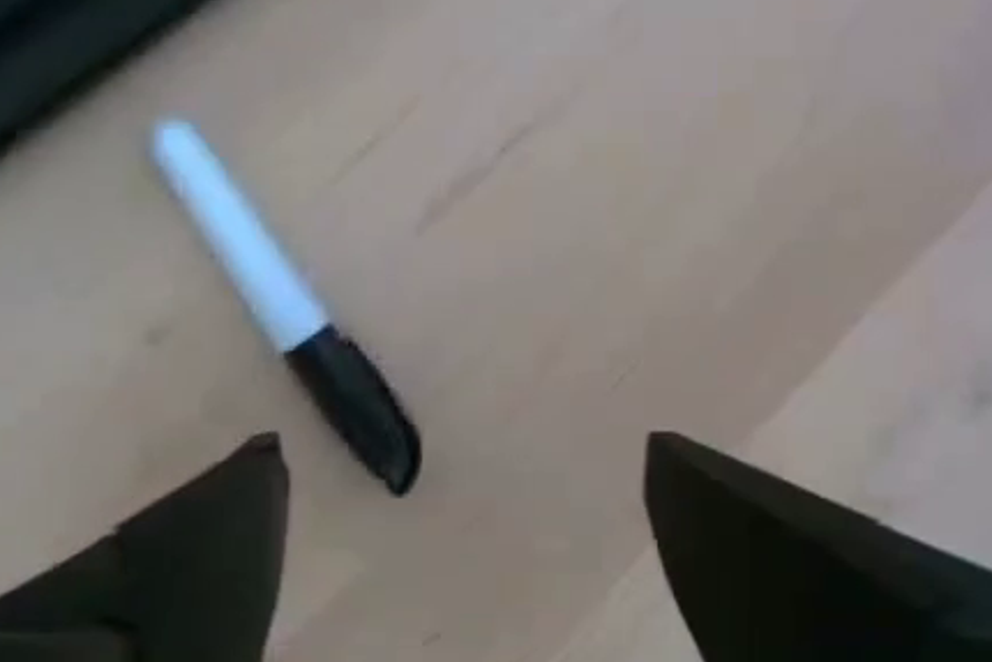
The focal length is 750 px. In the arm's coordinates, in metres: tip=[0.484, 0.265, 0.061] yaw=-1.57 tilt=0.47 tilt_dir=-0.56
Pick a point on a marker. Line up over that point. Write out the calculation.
Marker: at (342, 379)
Spot straight below the gripper: (385, 433)
Offset right in the picture ≈ -0.009 m
Offset up in the picture ≈ 0.011 m
Picture right, in the arm's axes = (cos(yaw), sin(yaw)) = (cos(-1.57), sin(-1.57)) = (0.001, -1.000)
Picture up, in the arm's axes = (-sin(yaw), cos(yaw)) = (1.000, 0.001)
Move = offset right · picture right + offset up · picture up = -0.009 · (0.001, -1.000) + 0.011 · (1.000, 0.001) = (0.011, 0.009) m
Goal = tip + move = (0.484, 0.265) + (0.011, 0.009) = (0.495, 0.274) m
Distance to move = √(0.011² + 0.009²) = 0.014 m
Lined up to begin with (within 0.02 m)? 0.014 < 0.02, so yes
